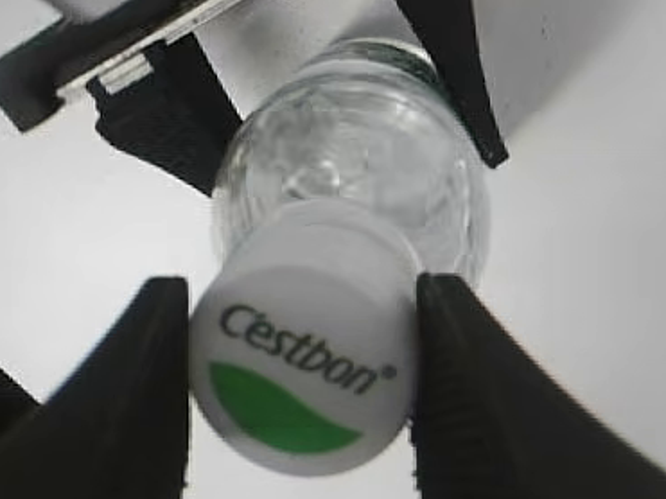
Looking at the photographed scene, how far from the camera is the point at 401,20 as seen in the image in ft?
0.884

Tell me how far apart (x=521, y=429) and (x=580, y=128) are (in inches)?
8.12

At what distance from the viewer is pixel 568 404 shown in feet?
0.291

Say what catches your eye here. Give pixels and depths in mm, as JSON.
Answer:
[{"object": "cap", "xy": [302, 365], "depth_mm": 106}]

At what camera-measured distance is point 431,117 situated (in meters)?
0.159

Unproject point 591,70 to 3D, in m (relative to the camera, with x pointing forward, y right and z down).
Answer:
(0.267, 0.079, -0.055)

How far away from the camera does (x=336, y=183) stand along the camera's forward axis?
0.501ft

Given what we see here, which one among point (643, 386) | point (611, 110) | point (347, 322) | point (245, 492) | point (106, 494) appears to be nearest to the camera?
point (106, 494)

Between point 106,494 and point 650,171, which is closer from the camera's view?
point 106,494

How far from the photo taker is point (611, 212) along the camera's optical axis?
0.922ft

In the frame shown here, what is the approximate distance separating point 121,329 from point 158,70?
0.120 m

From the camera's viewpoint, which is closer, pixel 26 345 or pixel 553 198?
pixel 553 198

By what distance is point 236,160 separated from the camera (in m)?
0.167

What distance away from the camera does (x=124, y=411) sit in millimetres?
86

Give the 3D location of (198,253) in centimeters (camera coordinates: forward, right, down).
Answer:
(30.6, -4.7, 0.1)

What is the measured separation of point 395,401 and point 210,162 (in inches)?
4.79

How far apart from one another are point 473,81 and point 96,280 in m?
0.164

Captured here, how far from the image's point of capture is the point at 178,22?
0.212 m
